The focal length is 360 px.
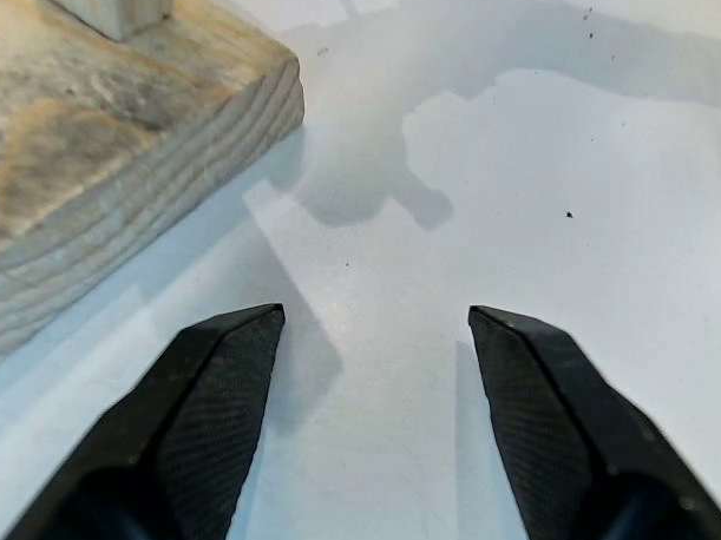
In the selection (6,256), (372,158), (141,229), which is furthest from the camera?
(372,158)

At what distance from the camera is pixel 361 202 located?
0.131m

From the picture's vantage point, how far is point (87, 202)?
88mm

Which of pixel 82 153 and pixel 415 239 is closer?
pixel 82 153

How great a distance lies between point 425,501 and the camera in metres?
0.087

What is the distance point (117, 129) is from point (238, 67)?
0.042 m

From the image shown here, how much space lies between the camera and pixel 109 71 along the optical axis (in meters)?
0.106

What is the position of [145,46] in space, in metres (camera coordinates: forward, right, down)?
(0.114, -0.065, -0.068)

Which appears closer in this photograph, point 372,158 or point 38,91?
point 38,91

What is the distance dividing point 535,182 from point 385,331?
92 millimetres

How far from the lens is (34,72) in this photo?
10.1 centimetres

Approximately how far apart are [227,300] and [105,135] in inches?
2.02

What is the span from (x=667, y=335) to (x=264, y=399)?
130 millimetres

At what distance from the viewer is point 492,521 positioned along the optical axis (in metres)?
0.085

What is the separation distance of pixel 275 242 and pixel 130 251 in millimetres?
41

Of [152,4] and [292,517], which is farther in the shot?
[152,4]

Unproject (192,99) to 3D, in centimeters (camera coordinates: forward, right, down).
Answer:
(10.6, -4.7, -4.8)

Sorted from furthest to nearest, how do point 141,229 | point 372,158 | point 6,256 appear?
1. point 372,158
2. point 141,229
3. point 6,256

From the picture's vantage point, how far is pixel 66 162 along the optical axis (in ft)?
0.289

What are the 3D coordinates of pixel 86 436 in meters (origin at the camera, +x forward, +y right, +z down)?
(0.055, -0.042, 0.026)

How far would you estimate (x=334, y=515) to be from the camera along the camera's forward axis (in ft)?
0.274

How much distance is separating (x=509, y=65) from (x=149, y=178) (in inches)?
6.80

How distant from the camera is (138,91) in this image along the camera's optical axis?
0.104m
